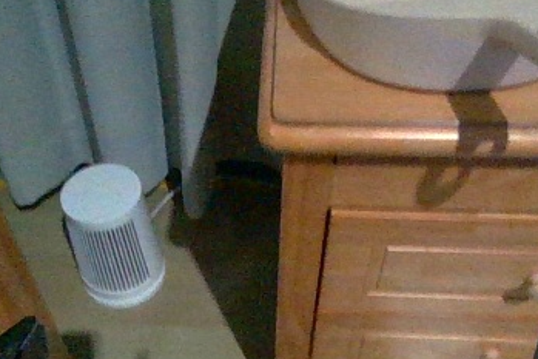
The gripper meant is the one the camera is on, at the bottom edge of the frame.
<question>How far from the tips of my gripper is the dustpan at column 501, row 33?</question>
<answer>33.1 cm in a straight line.</answer>
